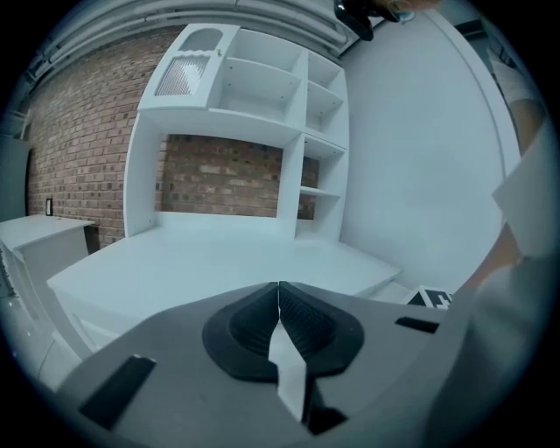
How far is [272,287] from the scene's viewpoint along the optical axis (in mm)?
99

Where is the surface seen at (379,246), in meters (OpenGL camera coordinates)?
(0.705, -0.177, -0.789)

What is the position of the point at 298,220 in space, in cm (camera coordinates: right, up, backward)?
(12.9, 0.2, -84.4)

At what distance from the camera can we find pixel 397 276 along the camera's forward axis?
357mm

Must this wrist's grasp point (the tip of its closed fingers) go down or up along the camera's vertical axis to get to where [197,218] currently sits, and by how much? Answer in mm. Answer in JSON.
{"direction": "up", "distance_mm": 69}

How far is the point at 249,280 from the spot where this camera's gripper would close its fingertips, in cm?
18.8

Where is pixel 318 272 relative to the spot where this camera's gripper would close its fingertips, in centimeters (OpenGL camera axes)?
(10.1, -8.6, -22.7)

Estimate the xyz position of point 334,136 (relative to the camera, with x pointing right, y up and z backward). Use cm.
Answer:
(34.1, 52.0, -68.9)

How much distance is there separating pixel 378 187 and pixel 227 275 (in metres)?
1.04

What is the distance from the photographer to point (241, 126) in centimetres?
50.9

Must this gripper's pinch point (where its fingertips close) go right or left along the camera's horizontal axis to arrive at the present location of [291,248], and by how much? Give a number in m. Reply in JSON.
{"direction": "right", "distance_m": 0.043}

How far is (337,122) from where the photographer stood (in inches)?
25.90

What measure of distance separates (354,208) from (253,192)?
80.0cm

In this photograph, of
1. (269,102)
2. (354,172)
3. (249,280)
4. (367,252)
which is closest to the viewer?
(249,280)

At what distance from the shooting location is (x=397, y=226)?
679 millimetres

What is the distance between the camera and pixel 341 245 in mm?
622

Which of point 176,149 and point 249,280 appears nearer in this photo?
point 249,280

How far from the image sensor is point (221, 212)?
75.2cm

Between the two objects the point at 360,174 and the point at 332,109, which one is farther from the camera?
the point at 360,174

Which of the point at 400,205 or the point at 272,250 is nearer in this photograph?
the point at 272,250

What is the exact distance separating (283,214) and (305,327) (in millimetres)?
627

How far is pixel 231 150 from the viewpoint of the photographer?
2.316ft

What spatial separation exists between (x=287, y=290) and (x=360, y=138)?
1.26 meters

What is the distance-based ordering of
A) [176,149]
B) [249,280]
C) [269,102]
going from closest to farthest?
[249,280]
[176,149]
[269,102]

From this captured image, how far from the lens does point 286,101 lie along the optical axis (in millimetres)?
646

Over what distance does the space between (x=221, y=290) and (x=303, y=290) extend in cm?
19.5

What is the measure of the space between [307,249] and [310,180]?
1.931ft
